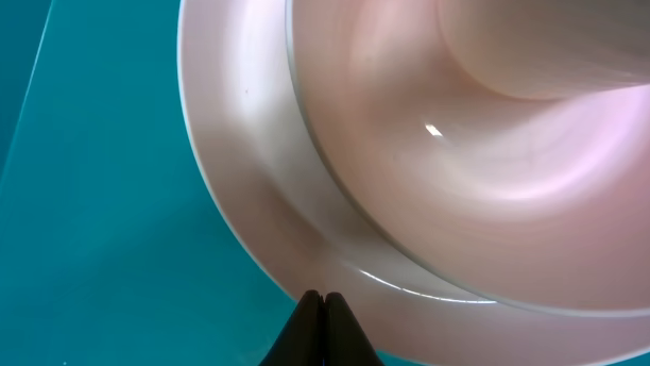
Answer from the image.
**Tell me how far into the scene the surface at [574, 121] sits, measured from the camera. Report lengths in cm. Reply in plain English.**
The surface at [574, 121] appears at a camera distance of 10.8 centimetres.

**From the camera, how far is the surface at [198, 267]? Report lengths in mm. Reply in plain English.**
Measured from the camera, the surface at [198, 267] is 129 millimetres away.

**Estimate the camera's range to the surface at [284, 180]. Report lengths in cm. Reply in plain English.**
The surface at [284, 180] is at a depth of 11.2 centimetres.

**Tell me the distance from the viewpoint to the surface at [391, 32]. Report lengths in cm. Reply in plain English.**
Measured from the camera, the surface at [391, 32] is 10.9 centimetres away.

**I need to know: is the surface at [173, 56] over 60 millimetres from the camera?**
Yes.

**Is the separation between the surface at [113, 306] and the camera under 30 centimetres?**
Yes.

